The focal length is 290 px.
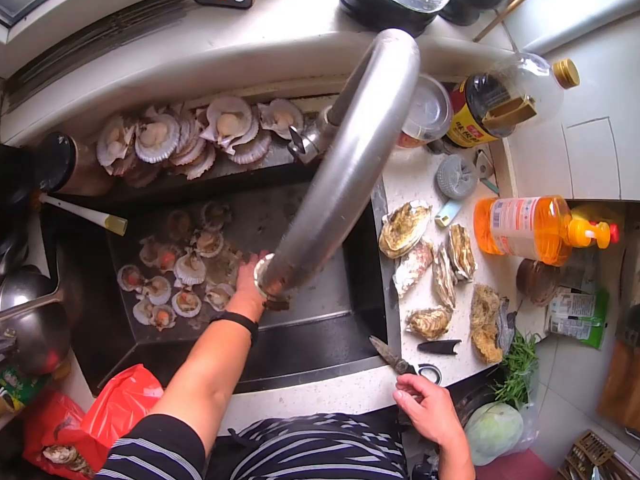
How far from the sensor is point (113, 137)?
314 mm

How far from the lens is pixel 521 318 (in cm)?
53.2

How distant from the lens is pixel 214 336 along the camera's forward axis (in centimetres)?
35.2

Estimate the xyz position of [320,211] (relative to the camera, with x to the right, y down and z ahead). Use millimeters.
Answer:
(0, -12, 119)

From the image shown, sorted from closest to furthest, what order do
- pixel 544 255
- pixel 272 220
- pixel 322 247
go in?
1. pixel 322 247
2. pixel 544 255
3. pixel 272 220

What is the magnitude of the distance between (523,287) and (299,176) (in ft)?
1.877

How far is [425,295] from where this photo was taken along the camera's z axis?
48.7 centimetres

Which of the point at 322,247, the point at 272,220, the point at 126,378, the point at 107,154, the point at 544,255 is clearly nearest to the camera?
the point at 322,247

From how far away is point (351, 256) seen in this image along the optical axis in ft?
2.194

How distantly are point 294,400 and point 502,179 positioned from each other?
0.568 metres

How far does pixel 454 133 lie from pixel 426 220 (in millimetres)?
159

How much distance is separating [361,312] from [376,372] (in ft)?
0.678

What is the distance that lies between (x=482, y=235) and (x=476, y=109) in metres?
0.235

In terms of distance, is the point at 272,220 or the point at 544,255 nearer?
the point at 544,255

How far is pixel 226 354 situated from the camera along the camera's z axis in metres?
0.343

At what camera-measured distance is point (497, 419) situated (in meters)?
0.502

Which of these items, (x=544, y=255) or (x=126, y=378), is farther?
(x=126, y=378)

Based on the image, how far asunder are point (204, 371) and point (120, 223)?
286 millimetres

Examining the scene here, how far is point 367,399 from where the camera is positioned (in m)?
0.492

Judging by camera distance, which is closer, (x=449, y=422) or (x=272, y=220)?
(x=449, y=422)

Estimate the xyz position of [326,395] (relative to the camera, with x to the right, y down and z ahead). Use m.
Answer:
(0.016, 0.279, 0.476)

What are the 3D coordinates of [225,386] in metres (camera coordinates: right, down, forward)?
(-0.112, 0.179, 0.312)

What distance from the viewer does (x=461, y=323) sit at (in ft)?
1.665
